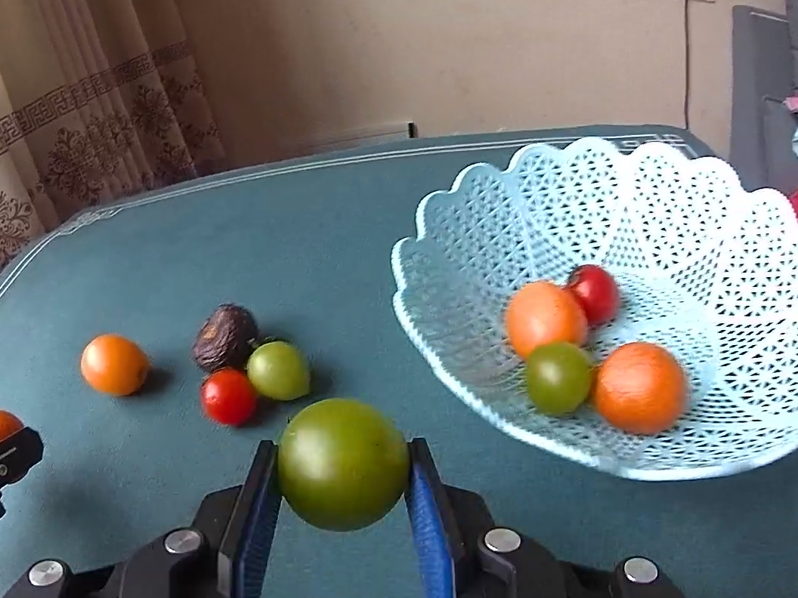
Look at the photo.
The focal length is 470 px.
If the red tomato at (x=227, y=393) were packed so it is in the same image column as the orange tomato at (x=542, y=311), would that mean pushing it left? no
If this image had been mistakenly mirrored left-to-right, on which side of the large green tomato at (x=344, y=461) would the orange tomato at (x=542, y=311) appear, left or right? left
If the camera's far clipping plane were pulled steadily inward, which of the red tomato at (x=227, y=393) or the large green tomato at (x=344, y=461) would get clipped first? the red tomato
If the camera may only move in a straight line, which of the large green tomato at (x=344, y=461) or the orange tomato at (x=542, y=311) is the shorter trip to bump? the large green tomato
